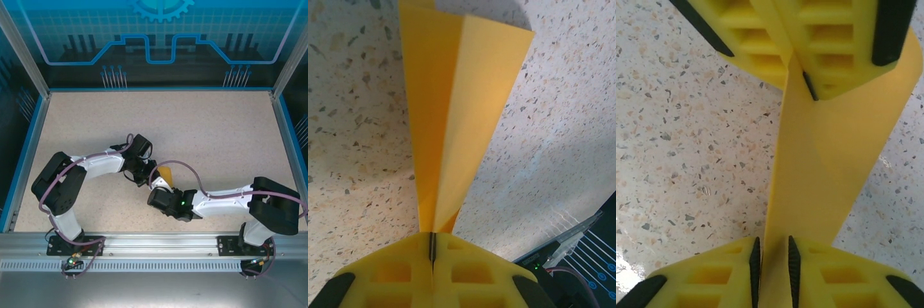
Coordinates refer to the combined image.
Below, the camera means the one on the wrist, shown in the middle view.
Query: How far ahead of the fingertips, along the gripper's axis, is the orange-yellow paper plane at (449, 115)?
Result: 22 mm
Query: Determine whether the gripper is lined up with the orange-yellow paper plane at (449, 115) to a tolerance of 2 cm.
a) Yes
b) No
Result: b
